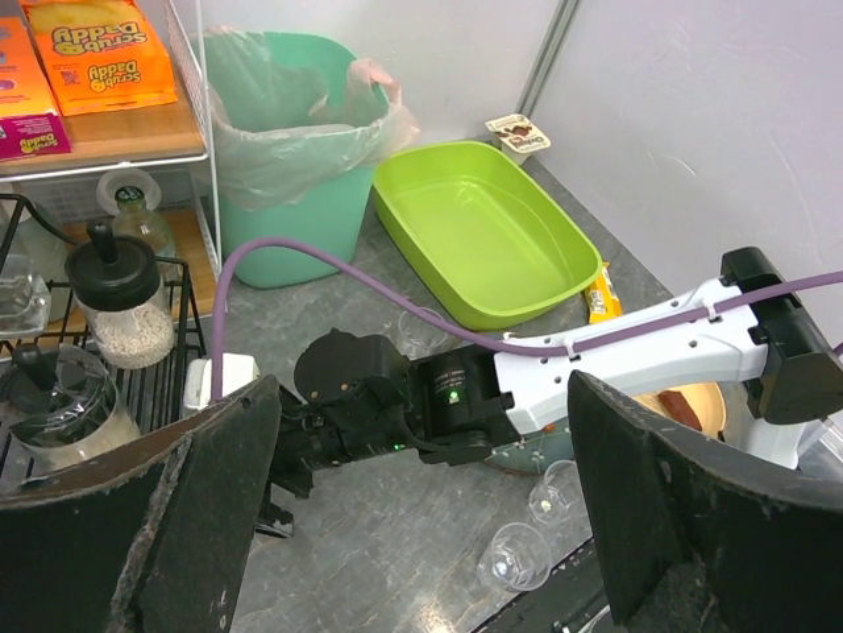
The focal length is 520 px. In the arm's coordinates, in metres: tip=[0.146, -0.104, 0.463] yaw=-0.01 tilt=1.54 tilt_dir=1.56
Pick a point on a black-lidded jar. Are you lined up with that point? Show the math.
Black-lidded jar: pixel (112, 271)
Spot straight below the gripper: (327, 623)
Gap right in the picture ≈ -0.199 m
Gap up in the picture ≈ 0.190 m
Picture right, in the arm's axes = (cos(yaw), sin(yaw)) = (cos(-0.01), sin(-0.01)) = (1.000, -0.010)
Picture up, in the arm's axes = (-sin(yaw), cos(yaw)) = (0.010, 1.000)
Move = gap right × picture right + gap up × picture up = -0.199 × (1.000, -0.010) + 0.190 × (0.010, 1.000) = (-0.197, 0.192) m
New position = tip + move = (0.146, -0.104) + (-0.197, 0.192) = (-0.051, 0.088) m
Distance to move = √((-0.197)² + 0.192²) = 0.275 m
Lined up (within 0.02 m)? 0.275 ≥ 0.02, so no
